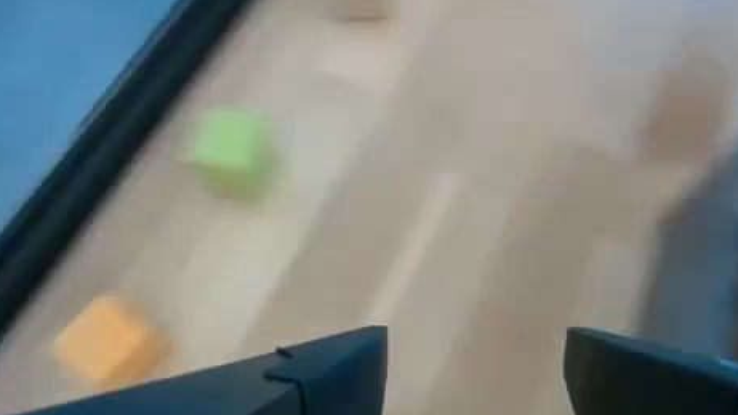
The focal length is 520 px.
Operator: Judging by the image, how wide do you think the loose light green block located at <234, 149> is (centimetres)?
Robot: 4.6 centimetres
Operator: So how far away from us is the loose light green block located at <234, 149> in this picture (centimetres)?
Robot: 25.7 centimetres
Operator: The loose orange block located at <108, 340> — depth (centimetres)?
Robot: 22.7 centimetres
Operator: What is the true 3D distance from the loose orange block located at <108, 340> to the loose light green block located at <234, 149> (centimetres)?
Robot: 10.5 centimetres
